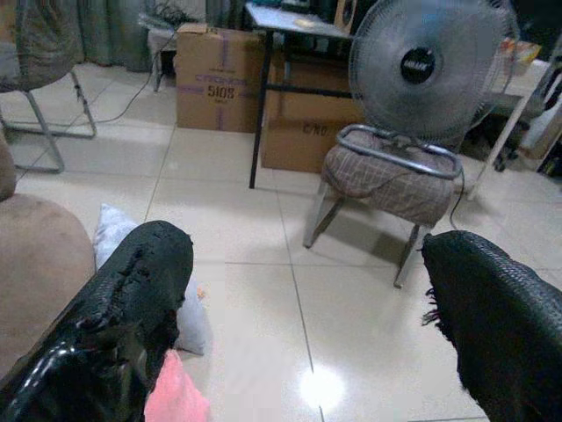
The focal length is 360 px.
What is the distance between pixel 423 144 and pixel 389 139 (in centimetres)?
11.9

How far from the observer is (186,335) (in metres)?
0.907

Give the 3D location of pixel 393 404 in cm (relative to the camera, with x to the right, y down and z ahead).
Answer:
(28.6, 50.4, 92.4)

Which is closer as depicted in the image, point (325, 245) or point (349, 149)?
point (349, 149)

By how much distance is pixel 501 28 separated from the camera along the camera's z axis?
0.965 metres

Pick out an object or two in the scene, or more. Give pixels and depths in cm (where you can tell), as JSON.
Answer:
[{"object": "pink pillow", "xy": [176, 396]}, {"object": "grey pillow", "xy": [115, 230], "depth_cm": 80.1}]

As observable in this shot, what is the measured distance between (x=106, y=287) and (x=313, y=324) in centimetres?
108.0

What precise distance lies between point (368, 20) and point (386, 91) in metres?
0.219

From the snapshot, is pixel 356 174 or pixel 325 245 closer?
pixel 356 174

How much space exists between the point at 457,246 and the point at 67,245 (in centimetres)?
80.5

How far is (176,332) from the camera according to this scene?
0.276 feet

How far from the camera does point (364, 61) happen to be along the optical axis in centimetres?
111.0

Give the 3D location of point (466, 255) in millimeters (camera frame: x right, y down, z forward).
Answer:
(42, 11, 81)

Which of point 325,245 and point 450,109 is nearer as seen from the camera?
point 450,109

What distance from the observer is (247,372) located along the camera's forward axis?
937 mm

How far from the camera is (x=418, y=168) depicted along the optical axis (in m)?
1.084

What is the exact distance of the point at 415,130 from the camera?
3.715ft

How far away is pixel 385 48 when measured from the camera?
1046 millimetres
